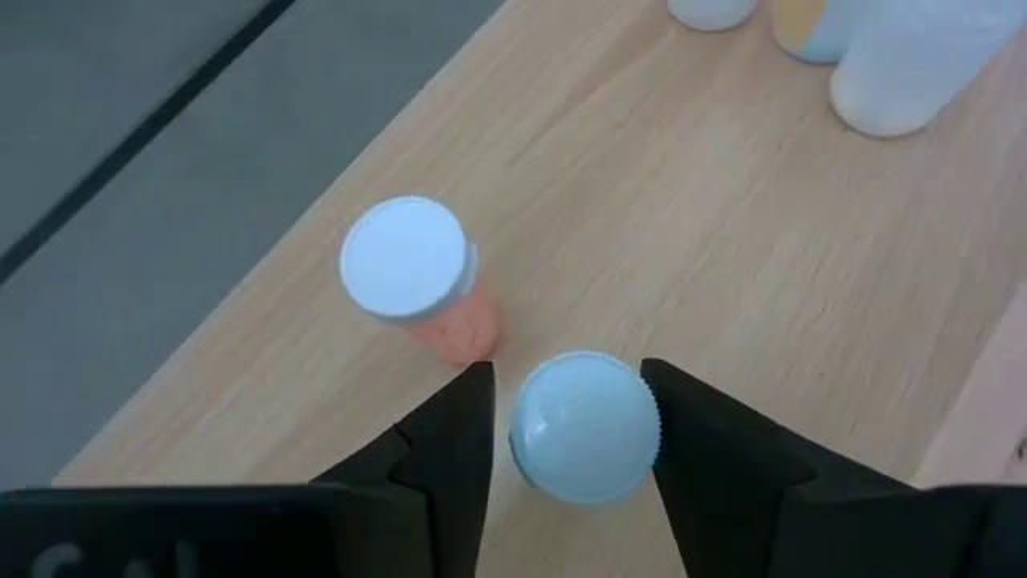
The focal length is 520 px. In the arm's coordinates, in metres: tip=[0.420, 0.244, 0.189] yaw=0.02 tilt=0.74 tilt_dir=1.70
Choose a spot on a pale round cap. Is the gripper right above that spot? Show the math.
Pale round cap: at (586, 415)
Where the gripper would land: (566, 385)
Offset right in the image: about 0.004 m
Offset up in the image: about -0.010 m
Image right, in the arm's axes = (cos(yaw), sin(yaw)) = (cos(0.02), sin(0.02)) = (1.000, 0.020)
Image up, in the arm's axes = (-sin(yaw), cos(yaw)) = (-0.020, 1.000)
Move = offset right * image right + offset up * image up = 0.004 * (1.000, 0.020) + (-0.010) * (-0.020, 1.000) = (0.004, -0.010) m
Target = tip + move = (0.420, 0.244) + (0.004, -0.010) = (0.424, 0.234) m
Length of the move = sqrt(0.004^2 + (-0.010)^2) = 0.011 m
Lined up (within 0.02 m)? 0.011 < 0.02, so yes
